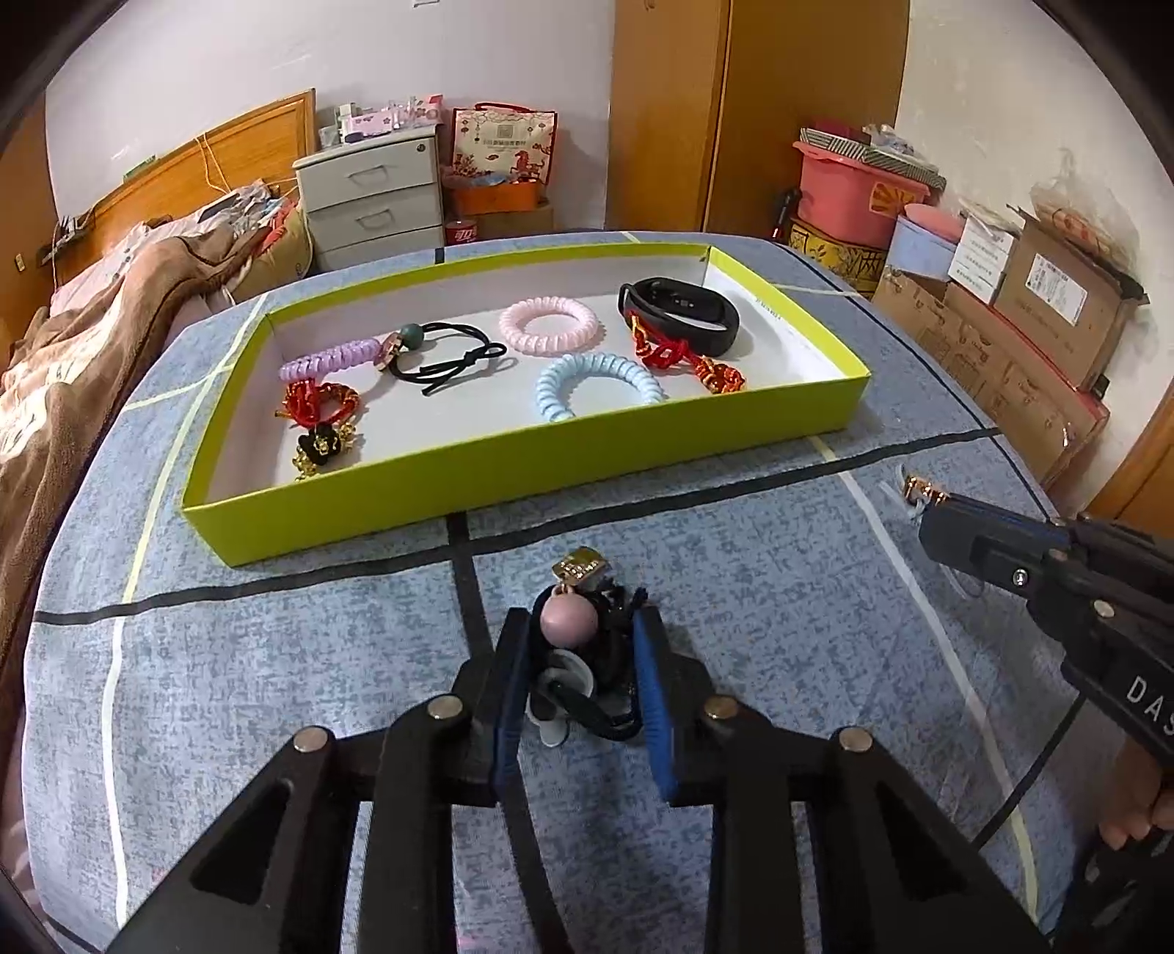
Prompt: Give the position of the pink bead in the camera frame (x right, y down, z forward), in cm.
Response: (-0.3, 2.9, 10.8)

